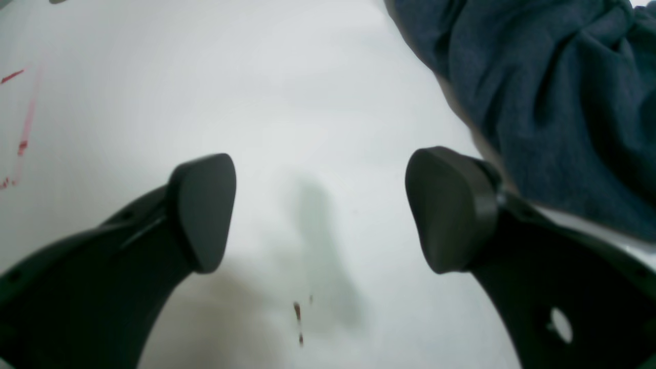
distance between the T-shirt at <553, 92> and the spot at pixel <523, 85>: 19mm.
